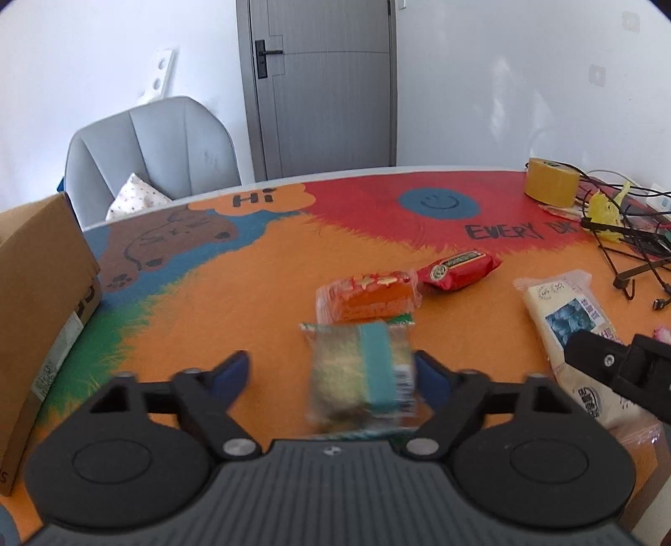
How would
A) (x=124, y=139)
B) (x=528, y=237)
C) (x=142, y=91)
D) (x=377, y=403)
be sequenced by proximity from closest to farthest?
(x=377, y=403) < (x=528, y=237) < (x=124, y=139) < (x=142, y=91)

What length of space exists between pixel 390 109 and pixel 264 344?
6.070 ft

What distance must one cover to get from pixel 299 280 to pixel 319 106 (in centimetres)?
166.4

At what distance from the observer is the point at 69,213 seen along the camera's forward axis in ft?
0.54

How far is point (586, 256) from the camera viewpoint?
0.781 feet

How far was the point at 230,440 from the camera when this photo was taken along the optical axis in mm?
61

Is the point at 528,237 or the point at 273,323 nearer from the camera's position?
the point at 273,323

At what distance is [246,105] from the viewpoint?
1.47m

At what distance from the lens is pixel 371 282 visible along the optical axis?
0.599 ft

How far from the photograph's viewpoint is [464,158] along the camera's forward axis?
3.649ft

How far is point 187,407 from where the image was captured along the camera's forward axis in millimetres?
73

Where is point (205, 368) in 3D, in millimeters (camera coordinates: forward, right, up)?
(166, -73, -50)

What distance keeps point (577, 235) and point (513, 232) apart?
9.5 centimetres

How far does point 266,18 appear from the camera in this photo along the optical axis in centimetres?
119.2

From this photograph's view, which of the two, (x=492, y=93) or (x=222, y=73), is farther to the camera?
(x=222, y=73)

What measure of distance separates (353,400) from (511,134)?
104.1 centimetres

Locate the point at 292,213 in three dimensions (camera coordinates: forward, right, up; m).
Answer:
(0.322, -0.041, 0.072)

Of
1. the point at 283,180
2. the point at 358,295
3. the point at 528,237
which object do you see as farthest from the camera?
the point at 283,180

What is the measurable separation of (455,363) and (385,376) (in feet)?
0.19

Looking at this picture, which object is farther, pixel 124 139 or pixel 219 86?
pixel 219 86

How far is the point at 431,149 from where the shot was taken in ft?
4.50

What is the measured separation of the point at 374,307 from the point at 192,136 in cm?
77.9

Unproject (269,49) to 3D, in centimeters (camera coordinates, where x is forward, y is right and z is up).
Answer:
(130.9, -32.8, 123.9)
